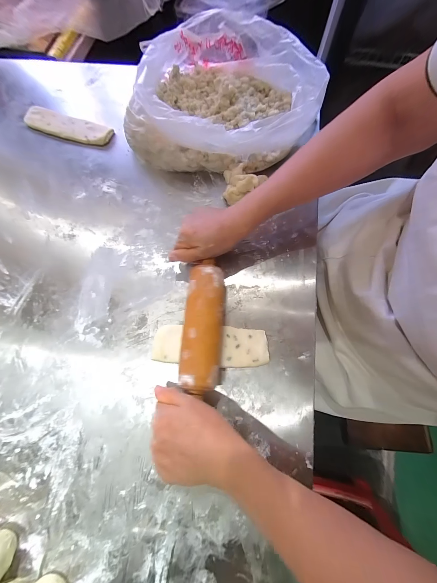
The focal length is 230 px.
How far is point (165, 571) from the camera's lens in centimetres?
27.4

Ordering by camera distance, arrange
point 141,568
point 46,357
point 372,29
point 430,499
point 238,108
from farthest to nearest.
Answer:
point 430,499
point 372,29
point 238,108
point 46,357
point 141,568

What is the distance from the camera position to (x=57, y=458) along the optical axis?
0.312 m

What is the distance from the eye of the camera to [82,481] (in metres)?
0.303

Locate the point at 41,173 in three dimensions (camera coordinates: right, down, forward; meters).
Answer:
(-0.361, -0.240, 0.463)

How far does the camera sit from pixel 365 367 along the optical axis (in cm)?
37.2

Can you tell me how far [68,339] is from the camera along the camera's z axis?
0.360m

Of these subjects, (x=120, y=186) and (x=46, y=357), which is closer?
(x=46, y=357)

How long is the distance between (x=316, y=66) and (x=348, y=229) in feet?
0.904

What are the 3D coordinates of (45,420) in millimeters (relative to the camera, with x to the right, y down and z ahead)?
(-248, 185, 327)

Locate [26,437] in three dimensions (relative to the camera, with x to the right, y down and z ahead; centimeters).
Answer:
(-27.2, 20.7, 32.2)

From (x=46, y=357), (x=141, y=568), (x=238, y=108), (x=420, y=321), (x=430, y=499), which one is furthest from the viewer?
(x=430, y=499)

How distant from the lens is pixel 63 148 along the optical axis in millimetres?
485

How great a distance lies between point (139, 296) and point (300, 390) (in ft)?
0.947

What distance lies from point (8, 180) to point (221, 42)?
0.512 m

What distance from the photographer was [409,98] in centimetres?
25.3

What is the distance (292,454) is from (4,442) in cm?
40.1

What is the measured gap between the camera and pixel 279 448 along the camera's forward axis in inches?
12.08

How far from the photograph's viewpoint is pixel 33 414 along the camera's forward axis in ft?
1.082

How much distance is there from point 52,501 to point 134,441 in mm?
125

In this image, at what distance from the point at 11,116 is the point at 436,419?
3.361 feet

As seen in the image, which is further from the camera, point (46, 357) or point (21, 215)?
point (21, 215)

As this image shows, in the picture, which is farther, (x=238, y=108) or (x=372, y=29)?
(x=372, y=29)
